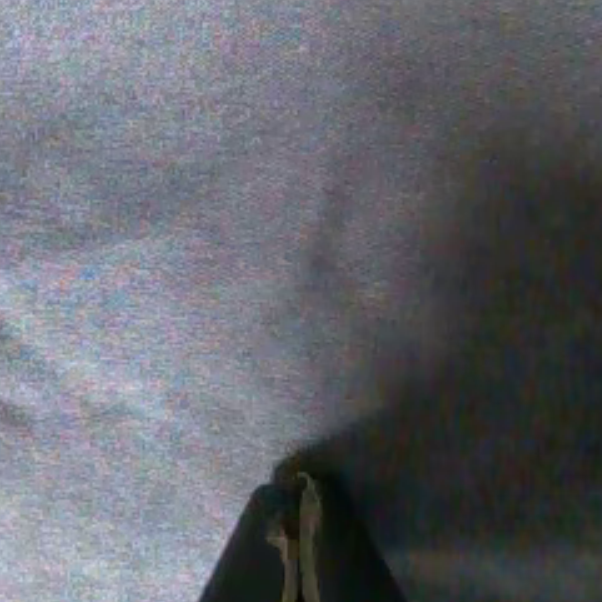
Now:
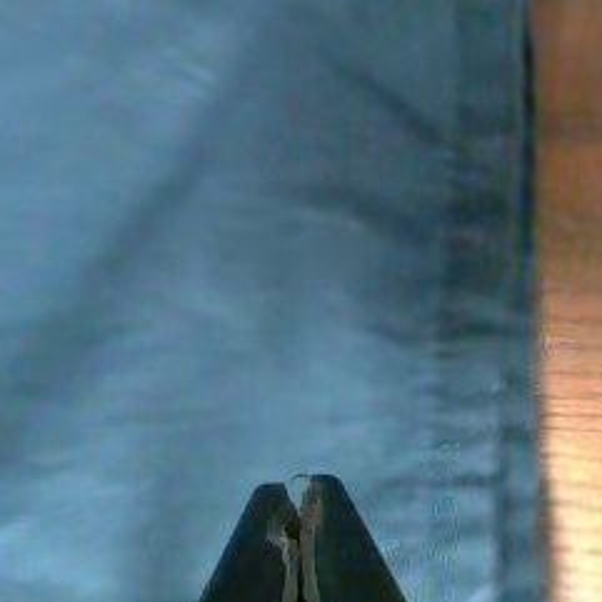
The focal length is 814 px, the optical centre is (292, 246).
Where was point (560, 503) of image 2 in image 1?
out of view
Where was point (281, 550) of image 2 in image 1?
on the gripper
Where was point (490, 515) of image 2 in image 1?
out of view
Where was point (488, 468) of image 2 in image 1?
out of view
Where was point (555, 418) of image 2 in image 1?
out of view
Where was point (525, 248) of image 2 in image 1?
out of view
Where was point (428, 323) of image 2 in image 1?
out of view
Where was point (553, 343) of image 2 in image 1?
out of view
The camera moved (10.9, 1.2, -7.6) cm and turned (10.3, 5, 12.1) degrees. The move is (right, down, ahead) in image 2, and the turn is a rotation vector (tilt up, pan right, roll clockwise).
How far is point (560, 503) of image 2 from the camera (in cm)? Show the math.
Same point in image 1: out of view, so can't triangulate
Depth by eye ≈ 15.2 cm
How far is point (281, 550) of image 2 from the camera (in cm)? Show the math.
Same point in image 1: it moves with the camera, so can't triangulate
Depth by eye ≈ 7.4 cm
